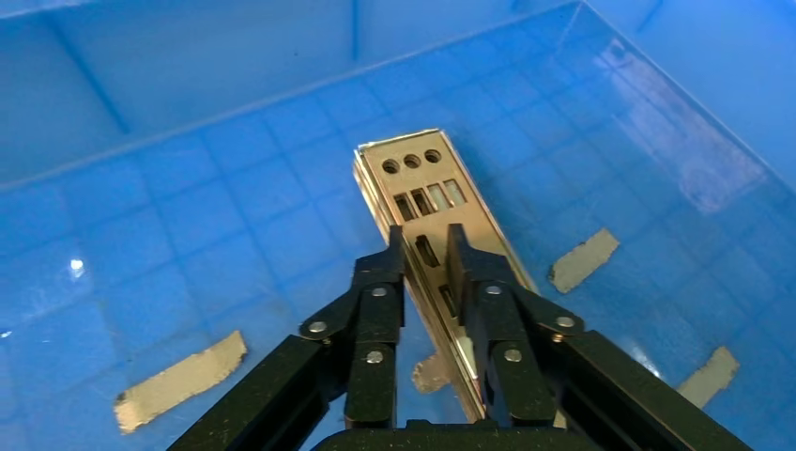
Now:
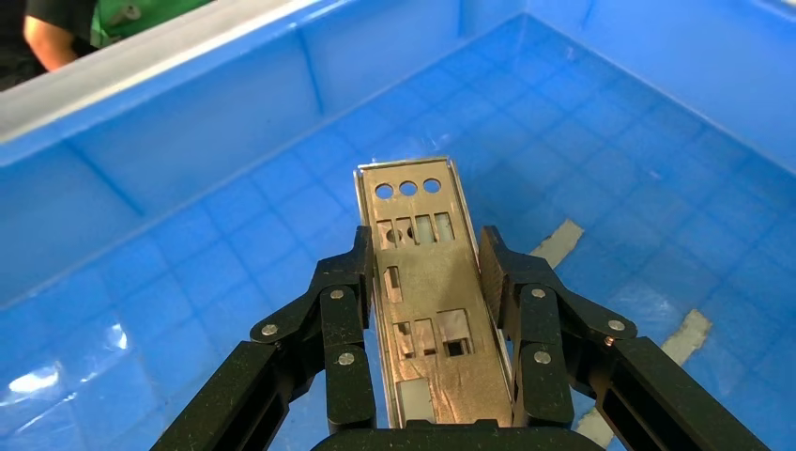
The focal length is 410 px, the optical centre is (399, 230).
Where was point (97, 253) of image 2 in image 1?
[63, 169]
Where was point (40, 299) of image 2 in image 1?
out of view
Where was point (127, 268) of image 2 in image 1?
[99, 193]
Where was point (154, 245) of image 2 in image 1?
[136, 173]
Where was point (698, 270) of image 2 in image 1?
[730, 305]
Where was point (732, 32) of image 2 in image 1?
out of view
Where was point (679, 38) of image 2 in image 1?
[745, 58]
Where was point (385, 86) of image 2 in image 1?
[425, 47]
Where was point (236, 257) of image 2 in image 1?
[232, 204]
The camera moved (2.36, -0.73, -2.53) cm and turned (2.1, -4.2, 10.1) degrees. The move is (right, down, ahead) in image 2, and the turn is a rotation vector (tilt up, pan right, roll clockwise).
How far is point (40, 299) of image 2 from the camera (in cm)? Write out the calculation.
Match in image 1: out of view, so can't triangulate
Estimated depth ≈ 20.4 cm
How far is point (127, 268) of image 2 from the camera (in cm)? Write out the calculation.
Match in image 1: (99, 193)
Lens distortion: small
Corrected for the turn = (99, 193) rotated by (-2.1, 4.2, -10.1) degrees = (142, 257)
Parallax in x = 142 - 127 = 15 px
Pixels from centre = 142 - 399 = -257 px
Depth = (focal length × move right - pixels from centre × move ahead) / parallax = (410 × 2.36 - (-257) × (-2.53)) / 15 = (967.6 - 650.21) / 15 = 317.39 / 15 = 21.2 cm
